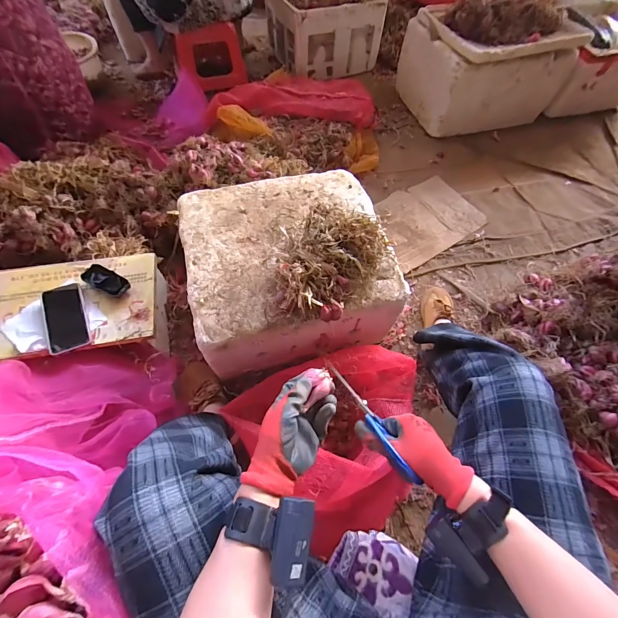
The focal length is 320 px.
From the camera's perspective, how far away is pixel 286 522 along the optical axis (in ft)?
1.05

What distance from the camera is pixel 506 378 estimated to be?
468mm

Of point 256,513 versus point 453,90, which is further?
point 453,90

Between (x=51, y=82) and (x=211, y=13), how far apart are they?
64.2cm

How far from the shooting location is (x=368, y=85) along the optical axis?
1.71m

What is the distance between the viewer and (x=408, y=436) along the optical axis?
0.42 m

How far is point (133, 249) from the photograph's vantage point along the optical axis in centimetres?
85.9

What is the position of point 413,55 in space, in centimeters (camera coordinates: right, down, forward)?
(46.3, -112.0, 136.3)

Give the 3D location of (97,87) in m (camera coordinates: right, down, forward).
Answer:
(-1.002, -1.056, 1.511)

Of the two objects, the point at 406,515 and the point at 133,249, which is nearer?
the point at 406,515

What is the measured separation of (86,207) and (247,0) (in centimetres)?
109.2

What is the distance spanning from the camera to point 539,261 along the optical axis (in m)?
1.10

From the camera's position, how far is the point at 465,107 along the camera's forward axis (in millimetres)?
1301

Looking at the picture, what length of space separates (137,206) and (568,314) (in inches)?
48.24

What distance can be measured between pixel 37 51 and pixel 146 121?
0.44 meters

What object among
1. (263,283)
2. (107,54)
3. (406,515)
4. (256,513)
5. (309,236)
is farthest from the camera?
(107,54)

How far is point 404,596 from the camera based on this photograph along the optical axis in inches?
17.92

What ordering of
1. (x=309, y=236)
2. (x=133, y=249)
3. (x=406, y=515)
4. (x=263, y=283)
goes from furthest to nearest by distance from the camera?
(x=133, y=249) > (x=406, y=515) > (x=263, y=283) > (x=309, y=236)

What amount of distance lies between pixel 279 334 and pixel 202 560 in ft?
1.25

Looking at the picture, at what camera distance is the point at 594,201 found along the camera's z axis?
4.313 feet

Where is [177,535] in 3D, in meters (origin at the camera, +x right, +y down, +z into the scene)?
(-0.132, 0.226, 0.333)

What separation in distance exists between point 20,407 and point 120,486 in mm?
398

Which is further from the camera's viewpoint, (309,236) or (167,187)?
(167,187)
